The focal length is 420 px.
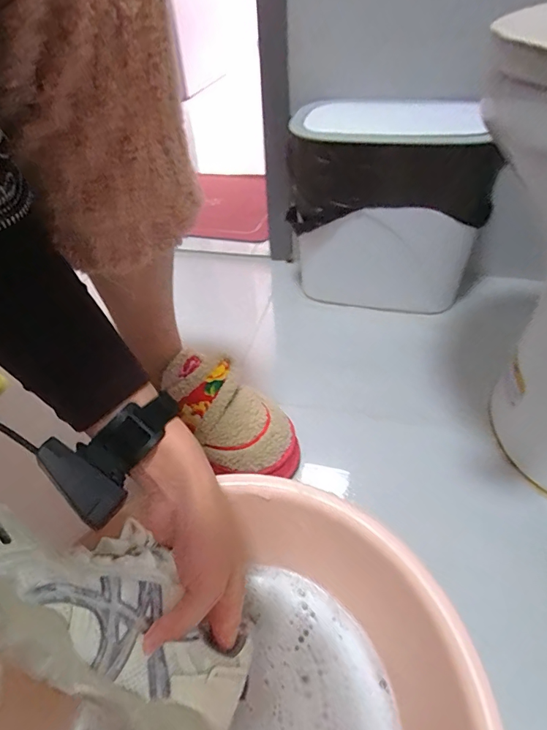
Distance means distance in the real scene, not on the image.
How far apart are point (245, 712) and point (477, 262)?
704mm

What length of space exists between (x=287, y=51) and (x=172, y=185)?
0.47 m

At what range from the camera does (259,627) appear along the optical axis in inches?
15.04

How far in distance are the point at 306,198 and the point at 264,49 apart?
0.27 m

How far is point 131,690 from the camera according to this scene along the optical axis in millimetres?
263

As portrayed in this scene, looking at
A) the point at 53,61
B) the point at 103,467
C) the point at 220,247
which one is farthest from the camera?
the point at 220,247

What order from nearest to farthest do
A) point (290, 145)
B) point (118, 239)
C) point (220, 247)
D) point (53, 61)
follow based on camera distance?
point (53, 61) < point (118, 239) < point (290, 145) < point (220, 247)

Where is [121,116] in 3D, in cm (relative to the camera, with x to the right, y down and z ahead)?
(-10.0, -16.3, 27.6)

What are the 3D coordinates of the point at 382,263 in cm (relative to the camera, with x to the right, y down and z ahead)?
(17.7, -16.5, 68.2)

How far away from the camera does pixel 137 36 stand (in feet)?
0.82

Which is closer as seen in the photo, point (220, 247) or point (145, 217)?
point (145, 217)

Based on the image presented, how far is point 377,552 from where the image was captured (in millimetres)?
336

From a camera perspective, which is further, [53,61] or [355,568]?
[355,568]

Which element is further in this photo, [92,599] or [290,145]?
[290,145]

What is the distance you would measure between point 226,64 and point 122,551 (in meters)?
0.79

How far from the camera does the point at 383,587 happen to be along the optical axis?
0.34 meters

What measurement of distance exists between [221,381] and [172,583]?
240 mm

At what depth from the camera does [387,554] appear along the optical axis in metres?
0.33

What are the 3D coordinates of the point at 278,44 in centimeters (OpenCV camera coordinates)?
(0.8, -49.5, 64.8)

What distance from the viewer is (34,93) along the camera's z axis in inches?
9.87

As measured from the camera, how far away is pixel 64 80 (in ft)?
0.81

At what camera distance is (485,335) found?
2.089 ft

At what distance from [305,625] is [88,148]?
1.386 feet
